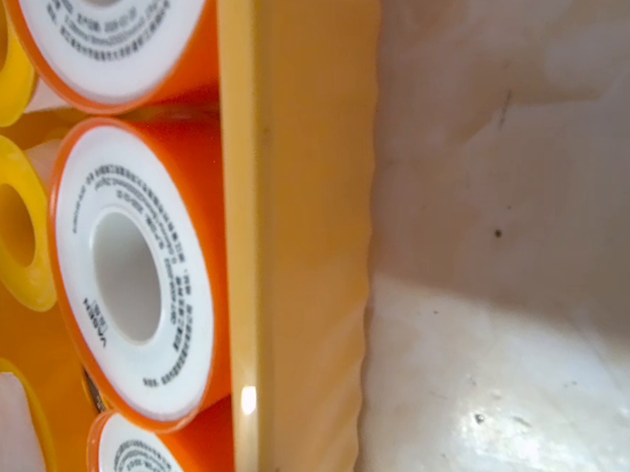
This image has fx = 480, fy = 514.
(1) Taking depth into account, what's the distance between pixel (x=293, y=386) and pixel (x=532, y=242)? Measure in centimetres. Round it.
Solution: about 6 centimetres
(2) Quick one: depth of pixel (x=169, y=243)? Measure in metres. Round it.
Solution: about 0.10 metres
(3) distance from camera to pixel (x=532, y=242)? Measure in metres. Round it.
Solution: about 0.11 metres
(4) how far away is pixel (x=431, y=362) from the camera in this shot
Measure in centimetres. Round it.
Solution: about 13 centimetres
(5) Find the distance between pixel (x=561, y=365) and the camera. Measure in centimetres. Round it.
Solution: about 11 centimetres
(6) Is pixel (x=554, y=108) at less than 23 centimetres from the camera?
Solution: yep
